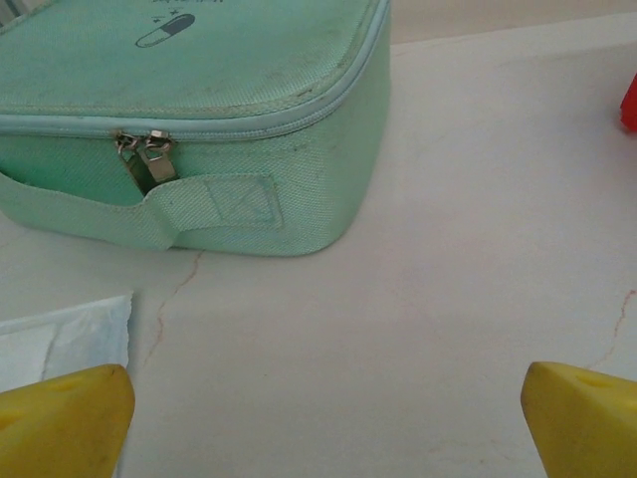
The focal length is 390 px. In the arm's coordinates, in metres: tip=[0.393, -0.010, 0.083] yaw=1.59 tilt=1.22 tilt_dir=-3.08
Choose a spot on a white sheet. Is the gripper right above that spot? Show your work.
White sheet: pixel (61, 335)
Where the gripper would land: (346, 464)
Gap right in the image ~ -0.141 m
Gap up in the image ~ 0.061 m
Image right, in the arm's axes = (cos(yaw), sin(yaw)) = (cos(1.59), sin(1.59)) = (-0.019, 1.000)
Image up, in the arm's axes = (-sin(yaw), cos(yaw)) = (-1.000, -0.019)
Move = gap right * image right + gap up * image up = -0.141 * (-0.019, 1.000) + 0.061 * (-1.000, -0.019) = (-0.058, -0.142) m
Target = tip + move = (0.393, -0.010) + (-0.058, -0.142) = (0.335, -0.152) m
Distance to move = sqrt((-0.058)**2 + (-0.142)**2) = 0.153 m
Lined up (within 0.02 m)? 0.153 >= 0.02, so no
